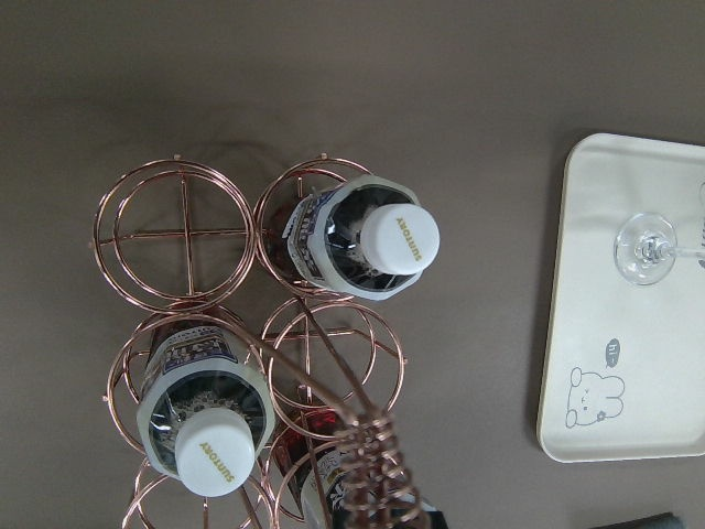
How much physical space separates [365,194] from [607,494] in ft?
1.452

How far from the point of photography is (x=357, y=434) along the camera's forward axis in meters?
0.255

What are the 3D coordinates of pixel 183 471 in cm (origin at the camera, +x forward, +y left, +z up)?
(19.9, 6.6, -7.9)

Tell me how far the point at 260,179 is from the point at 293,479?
228 millimetres

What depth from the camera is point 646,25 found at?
465mm

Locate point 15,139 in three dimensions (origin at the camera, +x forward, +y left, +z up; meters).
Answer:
(0.362, 0.239, 0.091)

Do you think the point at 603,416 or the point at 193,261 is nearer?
the point at 193,261

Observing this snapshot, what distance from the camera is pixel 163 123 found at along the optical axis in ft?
1.258

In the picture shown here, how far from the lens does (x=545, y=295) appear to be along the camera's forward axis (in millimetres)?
472

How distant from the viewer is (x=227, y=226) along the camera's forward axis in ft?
1.319

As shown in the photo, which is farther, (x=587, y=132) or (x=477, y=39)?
(x=587, y=132)

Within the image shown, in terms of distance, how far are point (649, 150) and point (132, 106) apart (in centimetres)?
45.0

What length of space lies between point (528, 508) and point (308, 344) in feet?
0.895

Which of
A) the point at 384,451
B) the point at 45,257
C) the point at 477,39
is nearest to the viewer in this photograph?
the point at 384,451

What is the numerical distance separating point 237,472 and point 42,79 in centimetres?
31.8

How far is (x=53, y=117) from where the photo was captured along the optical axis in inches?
14.42

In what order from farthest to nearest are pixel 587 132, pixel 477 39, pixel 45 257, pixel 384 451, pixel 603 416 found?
pixel 603 416
pixel 587 132
pixel 477 39
pixel 45 257
pixel 384 451

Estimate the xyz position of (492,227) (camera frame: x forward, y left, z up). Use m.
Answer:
(0.453, -0.124, 0.035)

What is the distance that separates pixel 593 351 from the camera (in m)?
0.489

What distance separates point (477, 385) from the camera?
0.466 meters

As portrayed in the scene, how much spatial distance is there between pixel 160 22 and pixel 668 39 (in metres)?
0.445

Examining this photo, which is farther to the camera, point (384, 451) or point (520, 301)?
point (520, 301)

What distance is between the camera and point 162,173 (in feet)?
1.265
